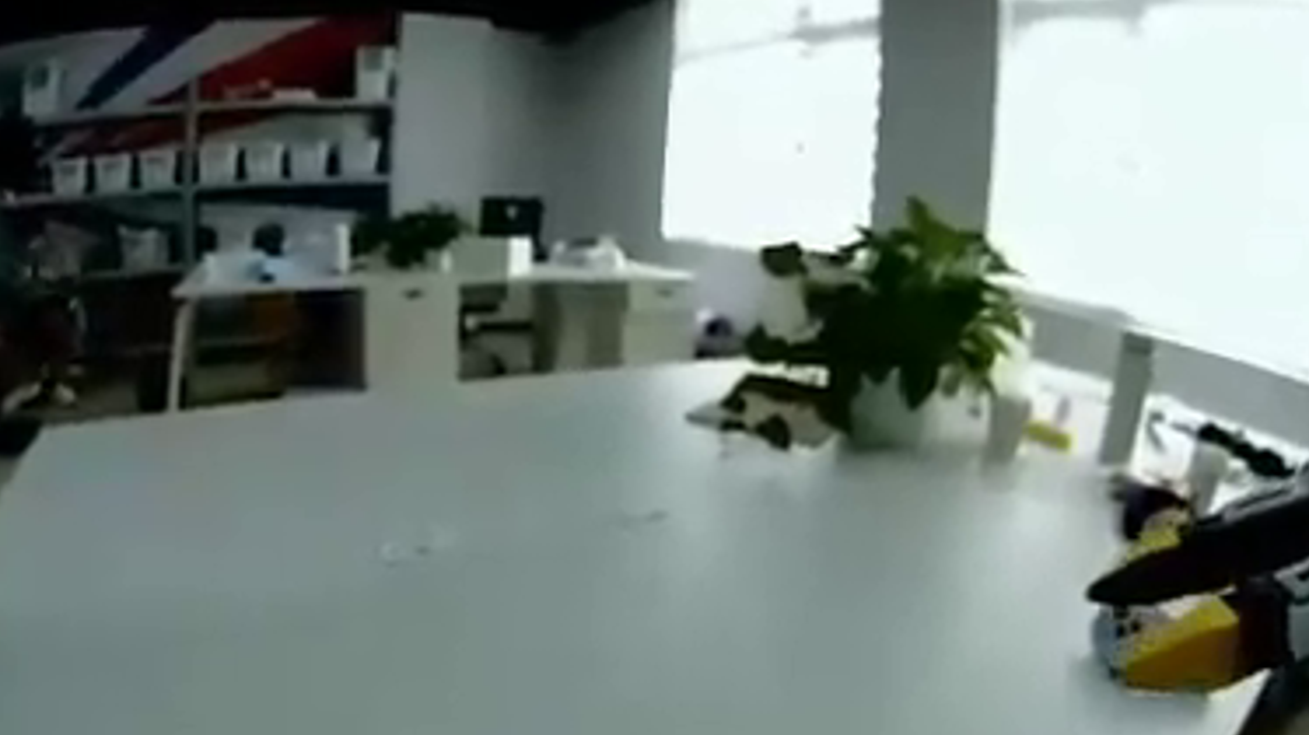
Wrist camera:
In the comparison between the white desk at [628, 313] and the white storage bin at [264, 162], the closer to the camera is the white desk.
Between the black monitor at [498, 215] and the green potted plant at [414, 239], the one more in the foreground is the green potted plant.
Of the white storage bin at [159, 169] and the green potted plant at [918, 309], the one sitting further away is the white storage bin.
